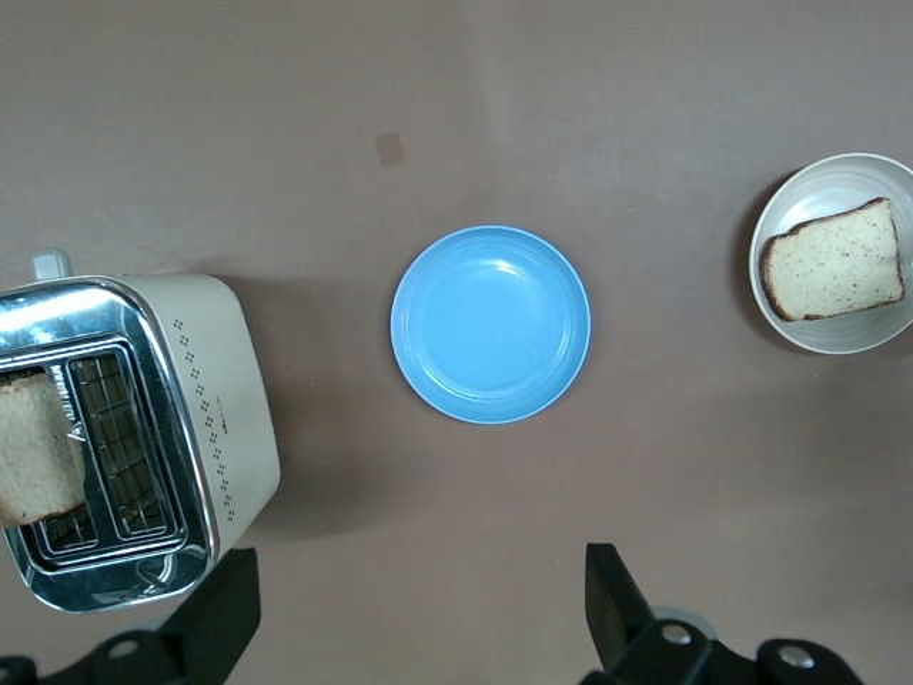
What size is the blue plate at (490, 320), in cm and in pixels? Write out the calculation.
Physical size ~ 19.8 cm
Edge pixels: (391, 324), (589, 324)
Size in the image = 589 - 391 = 198 px
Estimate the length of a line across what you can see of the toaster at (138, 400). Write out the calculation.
Physical size ~ 24.5 cm
Edge pixels: (135, 278), (144, 601)
Size in the image = sqrt((144 - 135)**2 + (601 - 278)**2) = 323 px
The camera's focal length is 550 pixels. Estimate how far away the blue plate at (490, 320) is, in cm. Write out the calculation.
Distance from the camera = focal length * physical size / size in the image = 550 * 19.8 / 198 = 55.0 cm
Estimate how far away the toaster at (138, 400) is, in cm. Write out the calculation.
Distance from the camera = focal length * physical size / size in the image = 550 * 24.5 / 323 = 41.7 cm
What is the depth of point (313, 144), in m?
0.54
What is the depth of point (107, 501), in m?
0.41
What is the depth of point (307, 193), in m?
0.55
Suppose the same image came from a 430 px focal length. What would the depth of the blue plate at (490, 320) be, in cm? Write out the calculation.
Distance from the camera = focal length * physical size / size in the image = 430 * 19.8 / 198 = 43.0 cm
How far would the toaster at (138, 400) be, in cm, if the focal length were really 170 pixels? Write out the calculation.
Distance from the camera = focal length * physical size / size in the image = 170 * 24.5 / 323 = 12.9 cm
